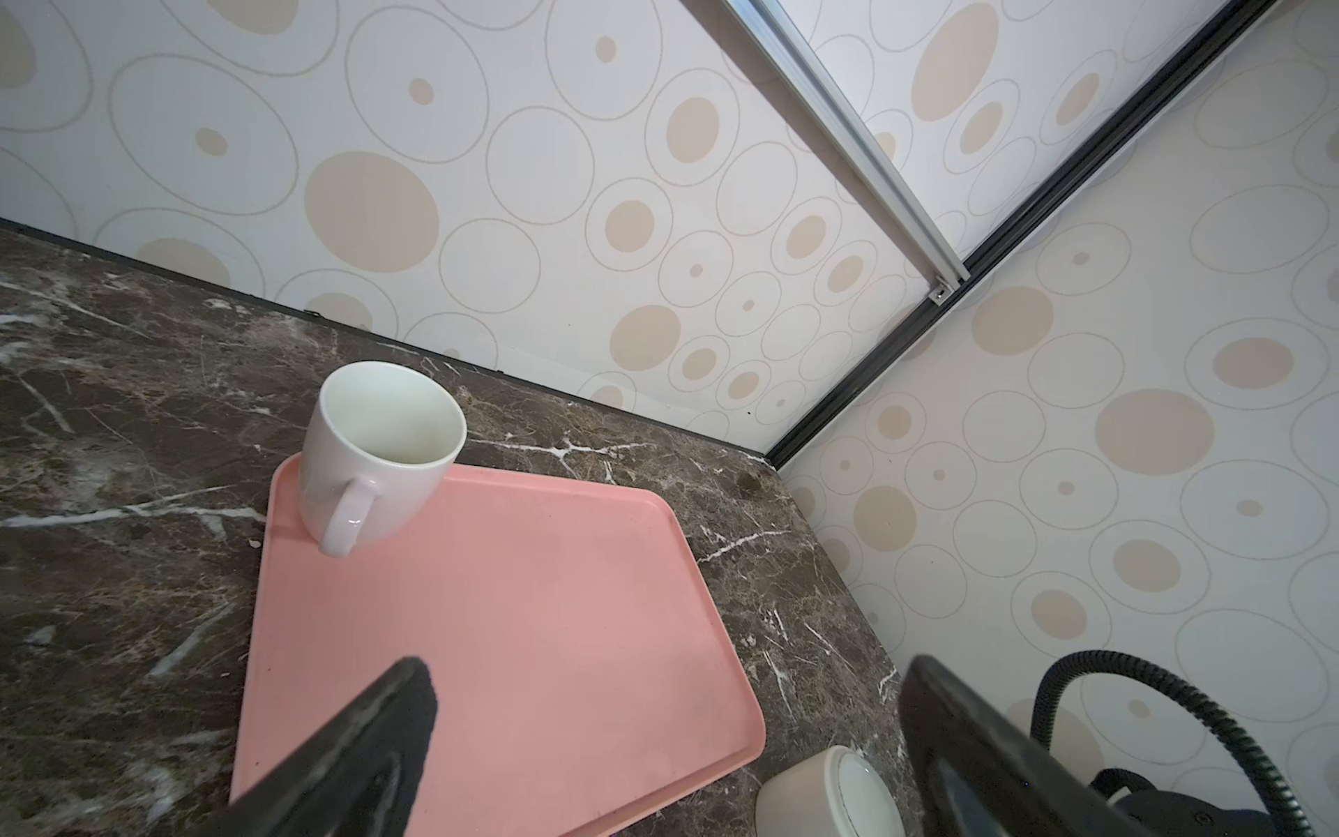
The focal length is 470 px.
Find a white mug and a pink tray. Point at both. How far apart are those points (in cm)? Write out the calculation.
White mug: at (383, 440), depth ≈ 32.9 cm
Pink tray: at (537, 585), depth ≈ 38.7 cm
Offset in the image plane ≈ 14.7 cm
Depth offset = 38.7 - 32.9 = 5.8 cm
Total distance = √(offset in the image plane² + depth offset²) = √(14.7² + 5.8²) = 15.8 cm
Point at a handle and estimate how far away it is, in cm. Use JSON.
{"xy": [360, 495], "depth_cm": 24.8}
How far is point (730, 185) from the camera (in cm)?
53.8
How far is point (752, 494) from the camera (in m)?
0.76
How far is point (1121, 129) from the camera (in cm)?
66.1
